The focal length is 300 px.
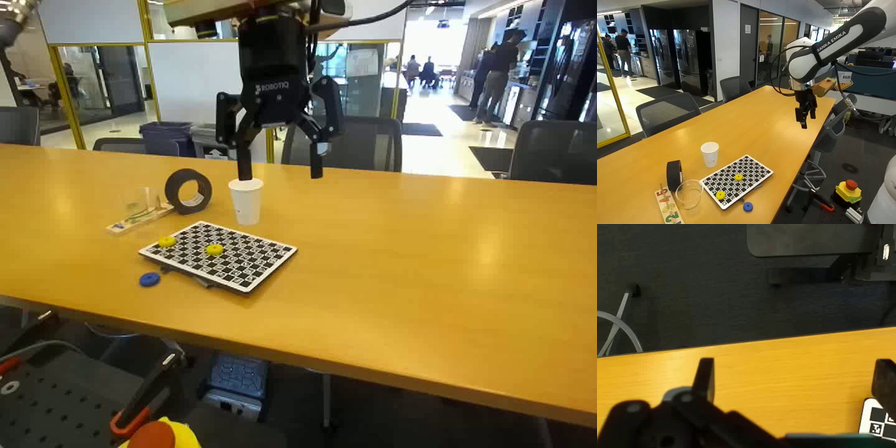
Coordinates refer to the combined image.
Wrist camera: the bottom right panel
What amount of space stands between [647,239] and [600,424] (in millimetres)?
1019

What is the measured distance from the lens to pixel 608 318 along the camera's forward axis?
114.3 centimetres

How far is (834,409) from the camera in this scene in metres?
0.44

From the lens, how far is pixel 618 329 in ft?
3.92

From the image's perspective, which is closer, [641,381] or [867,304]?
[641,381]

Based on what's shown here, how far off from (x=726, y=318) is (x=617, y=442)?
1183 mm

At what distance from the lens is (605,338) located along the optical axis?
1340mm

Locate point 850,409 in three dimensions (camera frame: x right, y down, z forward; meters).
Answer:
(0.151, 0.107, 0.437)

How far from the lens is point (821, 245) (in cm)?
48.0

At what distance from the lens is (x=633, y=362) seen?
18.99 inches

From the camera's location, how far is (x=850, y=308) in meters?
1.20

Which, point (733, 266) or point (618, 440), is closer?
point (618, 440)

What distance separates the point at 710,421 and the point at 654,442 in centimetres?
2.9

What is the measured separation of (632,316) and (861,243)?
3.623 feet

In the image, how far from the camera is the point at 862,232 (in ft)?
1.54

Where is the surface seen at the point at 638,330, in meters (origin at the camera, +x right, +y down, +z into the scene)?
(-0.487, -0.025, 1.324)

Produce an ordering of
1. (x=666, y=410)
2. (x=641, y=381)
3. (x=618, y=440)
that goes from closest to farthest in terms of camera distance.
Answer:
(x=618, y=440)
(x=666, y=410)
(x=641, y=381)

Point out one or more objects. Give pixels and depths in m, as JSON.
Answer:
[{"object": "checkered board", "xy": [865, 415], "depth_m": 0.420}]
